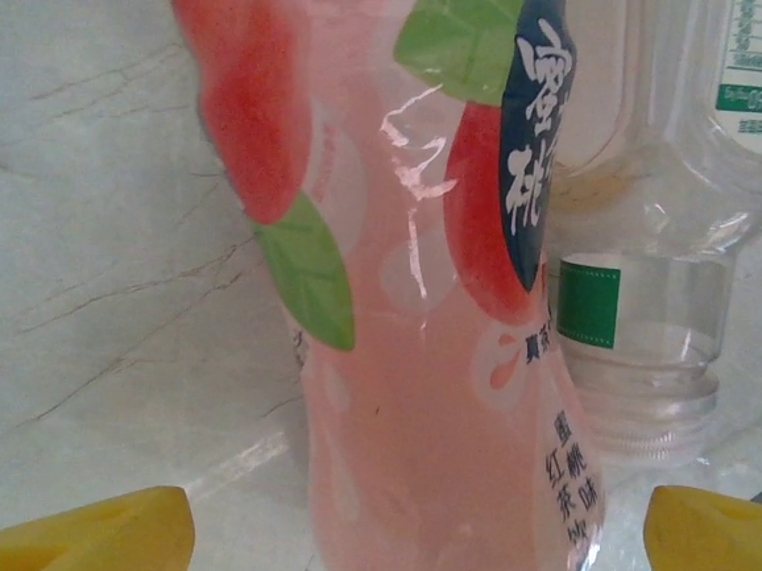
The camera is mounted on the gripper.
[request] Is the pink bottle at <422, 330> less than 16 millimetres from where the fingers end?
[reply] no
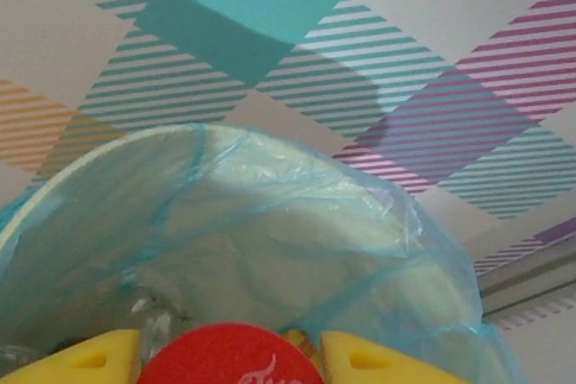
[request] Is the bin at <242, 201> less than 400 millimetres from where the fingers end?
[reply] yes
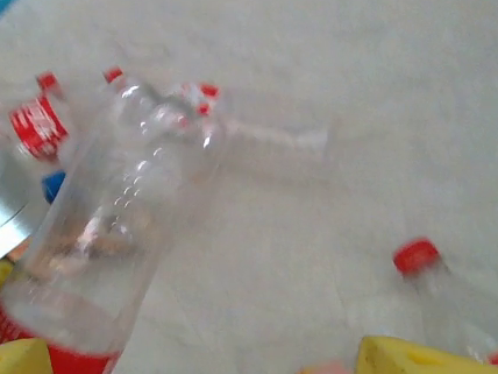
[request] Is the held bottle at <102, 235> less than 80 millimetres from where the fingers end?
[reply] no
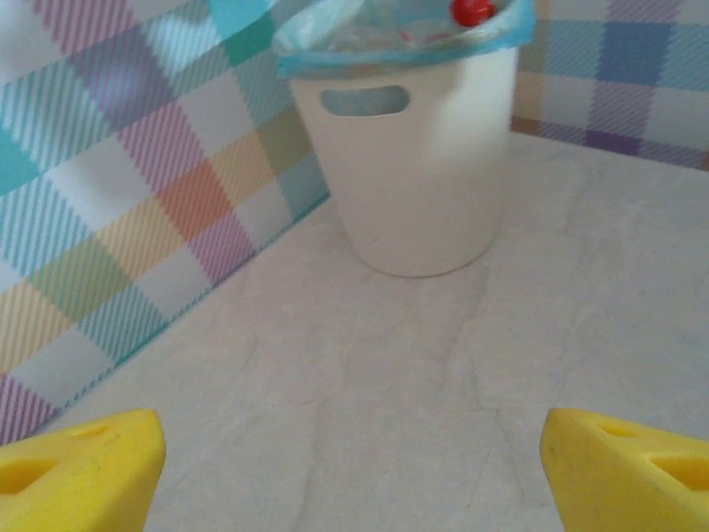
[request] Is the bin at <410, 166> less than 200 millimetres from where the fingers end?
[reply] no
